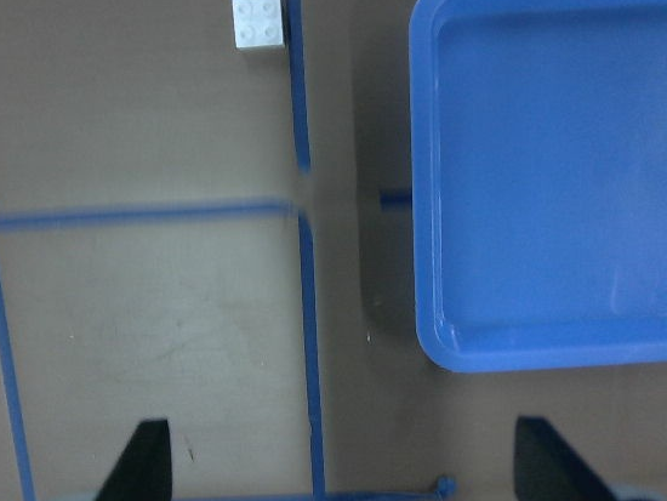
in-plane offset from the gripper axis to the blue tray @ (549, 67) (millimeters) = right by 160, then up by 138
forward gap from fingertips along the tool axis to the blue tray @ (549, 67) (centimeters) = 25.3
